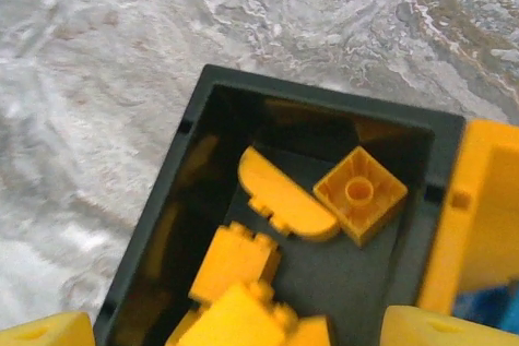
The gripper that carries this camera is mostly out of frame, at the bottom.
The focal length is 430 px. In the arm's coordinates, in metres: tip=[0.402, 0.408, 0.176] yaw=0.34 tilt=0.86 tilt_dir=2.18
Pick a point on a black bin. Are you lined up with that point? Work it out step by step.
Black bin: pixel (155, 234)
Going straight down, the gripper lands at: (313, 331)
Gap right in the image ≈ -0.063 m
Gap up in the image ≈ 0.044 m
Image right, in the arm's axes = (cos(yaw), sin(yaw)) = (cos(0.34), sin(0.34)) = (0.943, 0.333)
Image up, in the arm's axes = (-sin(yaw), cos(yaw)) = (-0.333, 0.943)
Move = gap right × image right + gap up × image up = -0.063 × (0.943, 0.333) + 0.044 × (-0.333, 0.943) = (-0.074, 0.021) m
Target = tip + move = (0.402, 0.408) + (-0.074, 0.021) = (0.328, 0.429) m
Length of the move = √((-0.074)² + 0.021²) = 0.077 m
Lined up (within 0.02 m)? 0.077 ≥ 0.02, so no
